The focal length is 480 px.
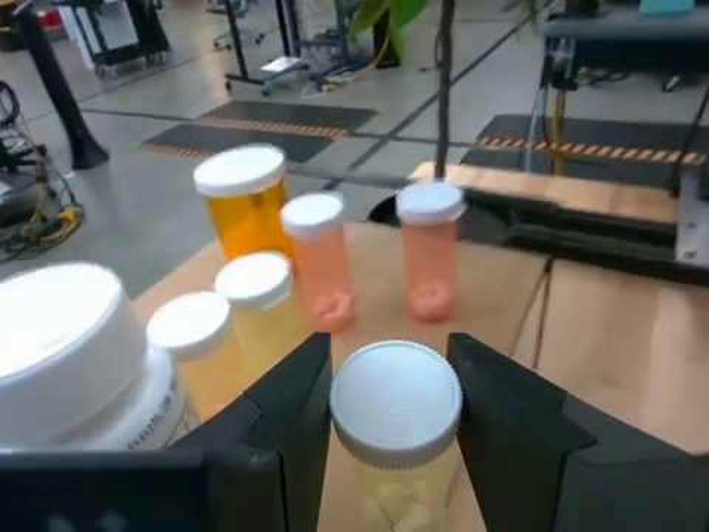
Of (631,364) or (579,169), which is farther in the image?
(579,169)

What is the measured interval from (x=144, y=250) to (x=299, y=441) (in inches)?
92.67

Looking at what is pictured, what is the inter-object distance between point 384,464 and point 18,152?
3.603 metres

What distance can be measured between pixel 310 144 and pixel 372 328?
290.5 centimetres

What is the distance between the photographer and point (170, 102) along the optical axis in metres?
4.084

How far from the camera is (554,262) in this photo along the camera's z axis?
485 mm

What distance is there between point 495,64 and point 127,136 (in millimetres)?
2924

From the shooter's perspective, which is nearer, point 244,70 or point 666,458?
point 666,458

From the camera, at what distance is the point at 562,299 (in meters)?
0.442

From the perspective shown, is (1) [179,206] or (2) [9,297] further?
(1) [179,206]

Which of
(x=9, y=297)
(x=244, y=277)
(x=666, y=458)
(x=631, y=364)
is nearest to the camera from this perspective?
(x=666, y=458)

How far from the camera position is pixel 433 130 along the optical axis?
2978mm

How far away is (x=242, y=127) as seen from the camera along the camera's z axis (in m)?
3.383

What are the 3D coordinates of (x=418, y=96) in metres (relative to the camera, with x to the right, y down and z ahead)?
(0.463, -1.224, 3.477)

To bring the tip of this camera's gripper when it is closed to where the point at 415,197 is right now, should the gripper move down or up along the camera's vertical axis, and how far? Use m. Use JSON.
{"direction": "up", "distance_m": 0.049}

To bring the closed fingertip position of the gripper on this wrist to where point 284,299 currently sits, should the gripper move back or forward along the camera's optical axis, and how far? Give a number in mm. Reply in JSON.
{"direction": "forward", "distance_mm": 57}

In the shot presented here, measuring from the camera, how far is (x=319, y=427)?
8.5 centimetres

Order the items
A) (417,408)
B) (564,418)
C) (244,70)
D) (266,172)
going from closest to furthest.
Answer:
(564,418)
(417,408)
(266,172)
(244,70)

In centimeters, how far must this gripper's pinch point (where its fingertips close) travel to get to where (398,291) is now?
13.8

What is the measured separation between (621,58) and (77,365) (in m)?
0.806

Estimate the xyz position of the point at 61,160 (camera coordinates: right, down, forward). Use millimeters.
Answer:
(-1981, -713, 3177)

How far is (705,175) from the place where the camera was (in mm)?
536

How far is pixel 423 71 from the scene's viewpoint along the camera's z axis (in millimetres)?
3888

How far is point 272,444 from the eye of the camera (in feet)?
0.196

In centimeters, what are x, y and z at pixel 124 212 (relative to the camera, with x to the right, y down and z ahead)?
(-124.0, -29.0, 255.1)

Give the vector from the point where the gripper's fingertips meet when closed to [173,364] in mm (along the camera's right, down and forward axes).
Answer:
(-60, 8, 25)

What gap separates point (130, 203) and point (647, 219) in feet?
8.697
